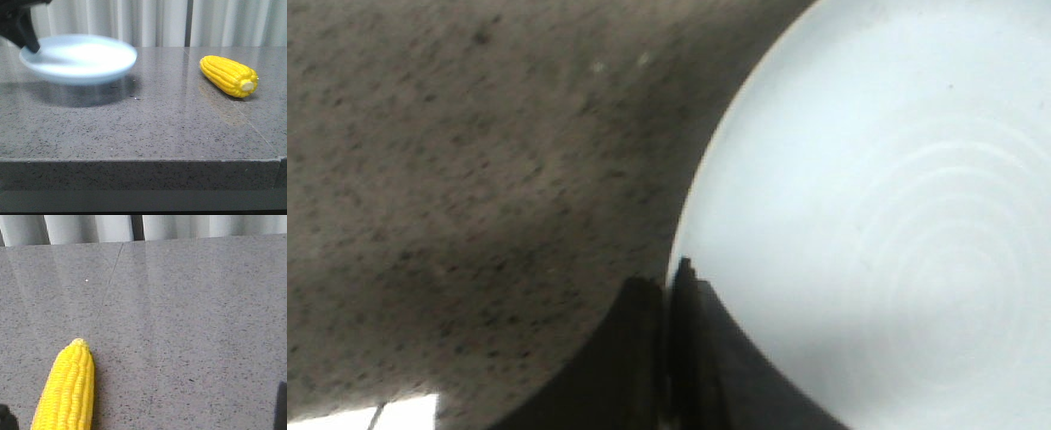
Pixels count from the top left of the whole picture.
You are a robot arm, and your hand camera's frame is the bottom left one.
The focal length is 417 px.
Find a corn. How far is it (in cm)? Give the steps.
Location: (59, 416)
Opposite edges: (35, 412), (92, 422)
Span in the image = sqrt((92 - 35)^2 + (422 - 412)^2) = 58 px
Actual span: about 4.9 cm
Depth = focal length * actual span / span in the image = 417 * 4.9 / 58 = 35.2 cm
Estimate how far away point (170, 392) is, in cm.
42.0
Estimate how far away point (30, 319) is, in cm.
55.8
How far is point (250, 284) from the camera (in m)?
0.580
